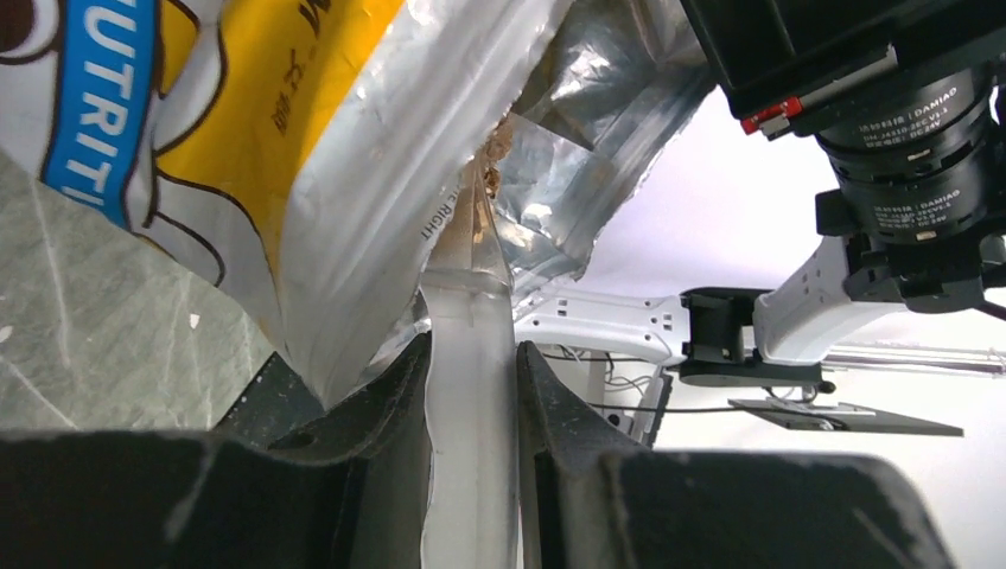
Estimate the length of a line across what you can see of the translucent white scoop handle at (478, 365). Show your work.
Actual size ≈ 2.0 cm
Opposite edges: (431, 365), (514, 365)
Apparent size = 514 - 431 = 83 px
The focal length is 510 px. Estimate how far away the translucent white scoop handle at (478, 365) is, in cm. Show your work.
Distance = focal length · actual size / apparent size = 510 · 2.0 / 83 = 12.3 cm
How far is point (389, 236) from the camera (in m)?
0.107
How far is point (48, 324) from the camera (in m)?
0.235
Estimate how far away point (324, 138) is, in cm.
10.0
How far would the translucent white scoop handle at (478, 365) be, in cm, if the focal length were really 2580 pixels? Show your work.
Distance = focal length · actual size / apparent size = 2580 · 2.0 / 83 = 62.2 cm
